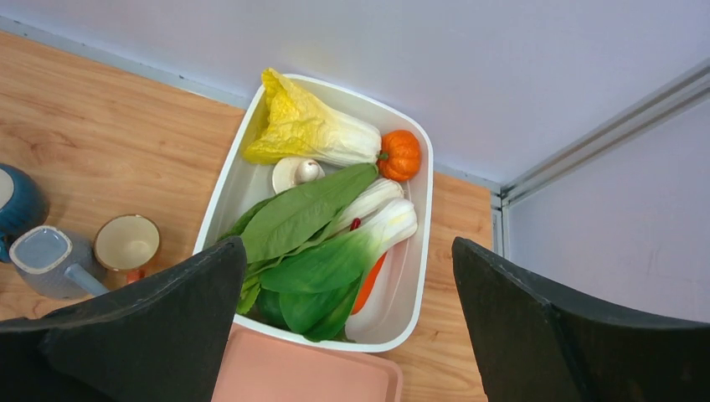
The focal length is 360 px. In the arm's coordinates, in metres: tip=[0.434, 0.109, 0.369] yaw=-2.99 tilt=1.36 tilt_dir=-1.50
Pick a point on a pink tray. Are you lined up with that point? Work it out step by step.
Pink tray: at (275, 370)
Where the gripper would land if lowered vertically: (264, 325)
Error right in the picture ≈ 0.024 m
Error up in the picture ≈ -0.042 m
Picture right, in the arm's axes = (cos(yaw), sin(yaw)) = (cos(-2.99), sin(-2.99)) = (-0.989, -0.151)
Picture up, in the arm's axes = (-sin(yaw), cos(yaw)) = (0.151, -0.989)
Move = error right × picture right + error up × picture up = 0.024 × (-0.989, -0.151) + (-0.042) × (0.151, -0.989) = (-0.030, 0.038) m
Target = tip + move = (0.434, 0.109) + (-0.030, 0.038) = (0.404, 0.147) m
Length of the move = √((-0.030)² + 0.038²) = 0.048 m
Lined up (within 0.02 m)? 0.048 ≥ 0.02, so no
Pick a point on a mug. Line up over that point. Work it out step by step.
Mug: at (58, 267)
Where the gripper would land if lowered vertically: (264, 325)
Error right in the picture ≈ -0.196 m
Error up in the picture ≈ 0.042 m
Picture right, in the arm's axes = (cos(yaw), sin(yaw)) = (cos(-2.99), sin(-2.99)) = (-0.989, -0.151)
Picture up, in the arm's axes = (-sin(yaw), cos(yaw)) = (0.151, -0.989)
Move = error right × picture right + error up × picture up = -0.196 × (-0.989, -0.151) + 0.042 × (0.151, -0.989) = (0.200, -0.012) m
Target = tip + move = (0.434, 0.109) + (0.200, -0.012) = (0.634, 0.097) m
Length of the move = √(0.200² + (-0.012)²) = 0.200 m
Lined up already (within 0.02 m)? 0.200 ≥ 0.02, so no
